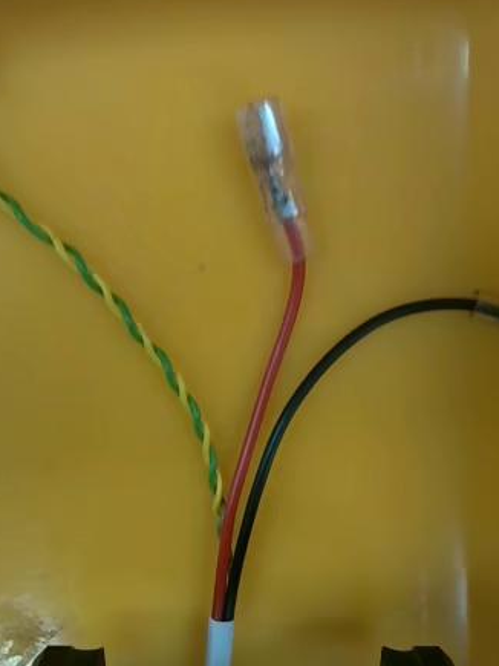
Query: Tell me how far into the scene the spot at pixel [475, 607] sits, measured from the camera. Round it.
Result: 0.11m.
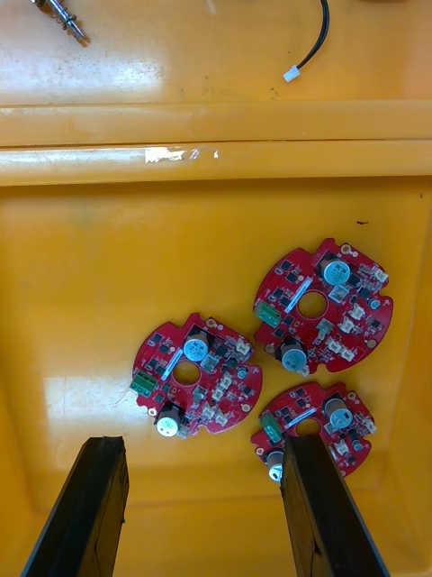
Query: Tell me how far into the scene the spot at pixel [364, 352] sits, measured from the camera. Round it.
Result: 0.24m.
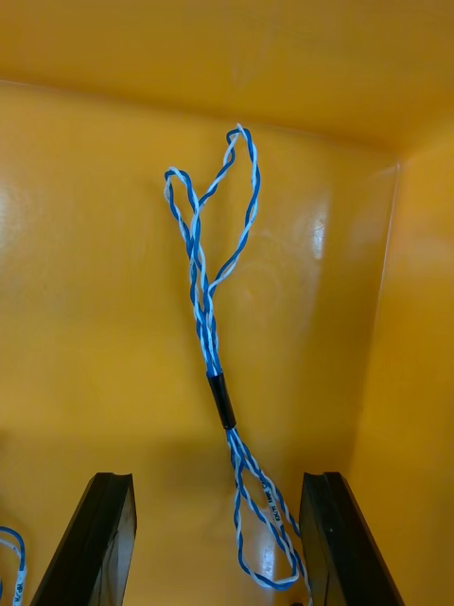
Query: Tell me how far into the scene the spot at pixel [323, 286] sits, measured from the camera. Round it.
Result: 0.13m.
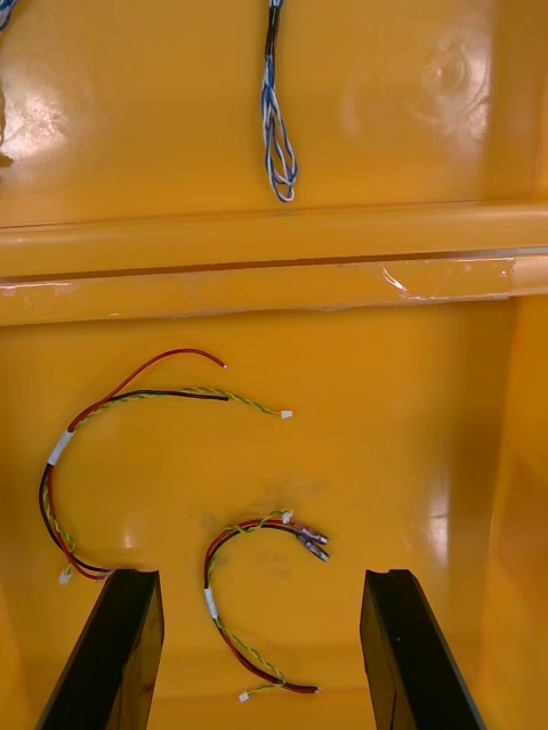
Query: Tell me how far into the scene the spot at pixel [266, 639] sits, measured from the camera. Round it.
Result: 0.29m.
